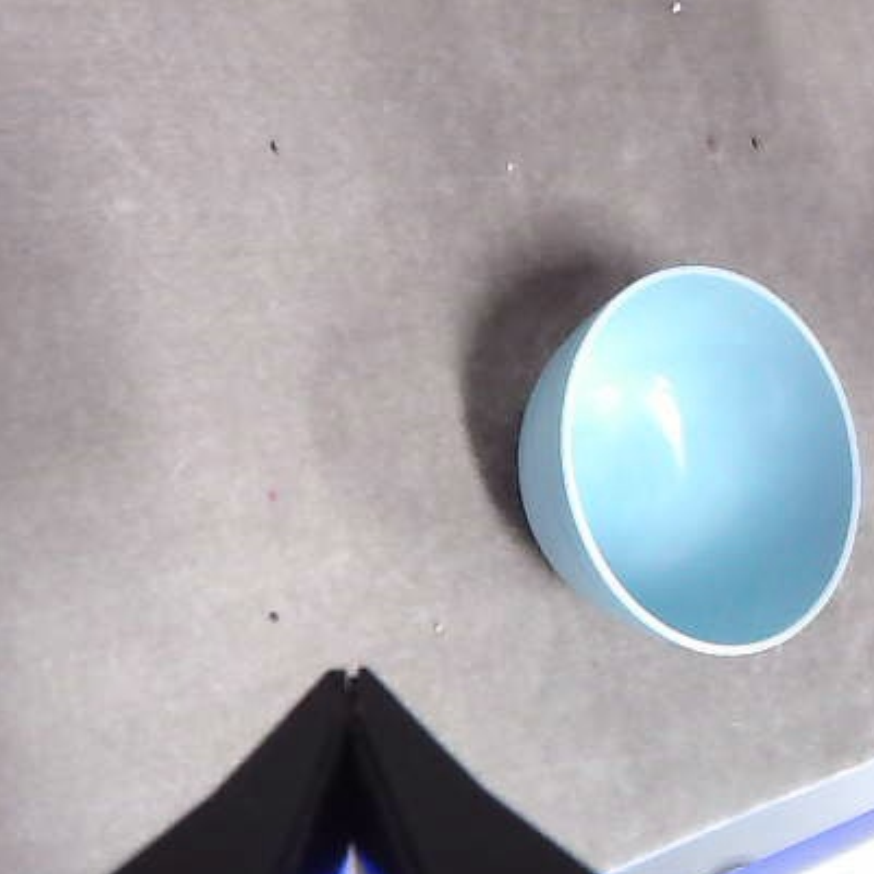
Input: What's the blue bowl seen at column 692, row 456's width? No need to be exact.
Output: approx. 12 centimetres
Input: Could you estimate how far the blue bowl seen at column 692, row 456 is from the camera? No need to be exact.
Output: approx. 37 centimetres
